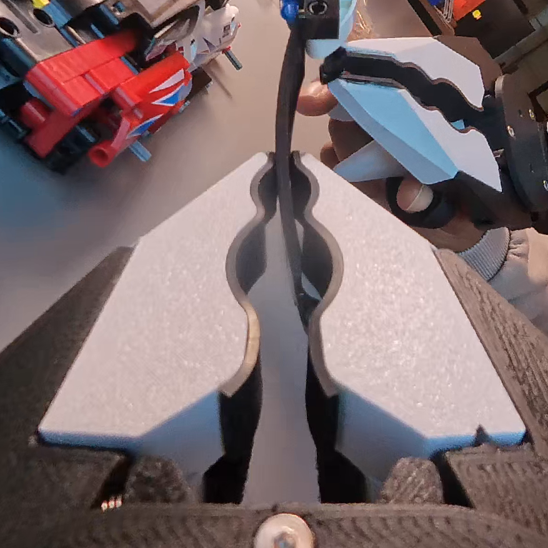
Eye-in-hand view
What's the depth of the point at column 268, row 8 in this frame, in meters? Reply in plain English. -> In camera coordinates, the point at column 268, row 8 has a depth of 0.480 m.
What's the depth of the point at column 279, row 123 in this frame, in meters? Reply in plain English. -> In camera coordinates, the point at column 279, row 123 has a depth of 0.127 m.
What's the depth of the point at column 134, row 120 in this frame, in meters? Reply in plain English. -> In camera coordinates, the point at column 134, row 120 has a depth of 0.167 m.
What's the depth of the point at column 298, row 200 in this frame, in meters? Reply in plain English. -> In camera coordinates, the point at column 298, row 200 has a depth of 0.123 m.
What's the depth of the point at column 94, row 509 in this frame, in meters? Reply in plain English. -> In camera coordinates, the point at column 94, row 509 has a depth of 0.062 m.
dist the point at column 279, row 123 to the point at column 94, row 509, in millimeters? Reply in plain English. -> The segment joining the point at column 279, row 123 and the point at column 94, row 509 has a length of 95 mm.
